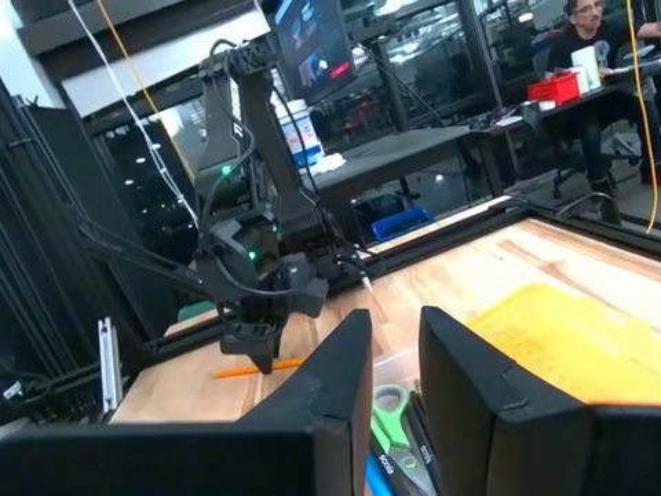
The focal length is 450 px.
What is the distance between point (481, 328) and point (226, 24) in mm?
3523

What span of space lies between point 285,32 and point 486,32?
105.08 inches

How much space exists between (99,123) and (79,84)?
1.008 feet

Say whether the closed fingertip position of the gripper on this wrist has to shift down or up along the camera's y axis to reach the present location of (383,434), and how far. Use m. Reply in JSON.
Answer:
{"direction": "down", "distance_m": 0.138}

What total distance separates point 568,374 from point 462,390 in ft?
1.160

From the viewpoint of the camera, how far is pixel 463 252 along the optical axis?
73.3 cm

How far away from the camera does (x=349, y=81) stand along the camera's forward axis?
1103mm

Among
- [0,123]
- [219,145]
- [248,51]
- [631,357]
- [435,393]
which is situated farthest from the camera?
[0,123]

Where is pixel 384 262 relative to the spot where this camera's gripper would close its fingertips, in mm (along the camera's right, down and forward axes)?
(83, 8, 686)

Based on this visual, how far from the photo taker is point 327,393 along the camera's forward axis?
0.209ft

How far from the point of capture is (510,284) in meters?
0.571

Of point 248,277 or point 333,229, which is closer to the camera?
point 248,277

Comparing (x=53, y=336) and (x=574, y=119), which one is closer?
(x=574, y=119)

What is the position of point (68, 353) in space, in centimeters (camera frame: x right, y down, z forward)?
(-161.1, 64.9, 279.5)

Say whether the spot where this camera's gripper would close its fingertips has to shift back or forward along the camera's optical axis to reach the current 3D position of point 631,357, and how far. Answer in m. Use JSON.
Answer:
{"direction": "forward", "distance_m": 0.222}

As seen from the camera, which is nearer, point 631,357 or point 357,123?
point 631,357

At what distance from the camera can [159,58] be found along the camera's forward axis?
132.78 inches

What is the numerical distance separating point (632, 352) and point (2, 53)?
397.9 cm

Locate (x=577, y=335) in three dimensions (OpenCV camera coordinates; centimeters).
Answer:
(22.2, 7.8, 38.8)

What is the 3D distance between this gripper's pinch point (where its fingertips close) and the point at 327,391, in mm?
47

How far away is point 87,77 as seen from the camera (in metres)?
3.464

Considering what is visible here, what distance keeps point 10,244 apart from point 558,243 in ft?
9.591

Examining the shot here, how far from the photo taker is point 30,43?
332.9cm

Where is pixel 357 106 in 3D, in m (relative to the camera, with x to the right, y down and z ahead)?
(0.203, -1.046, 3.293)

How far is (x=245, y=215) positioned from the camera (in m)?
0.498

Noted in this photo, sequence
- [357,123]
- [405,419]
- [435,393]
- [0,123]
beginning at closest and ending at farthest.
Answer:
1. [435,393]
2. [405,419]
3. [0,123]
4. [357,123]

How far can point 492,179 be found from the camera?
2562 millimetres
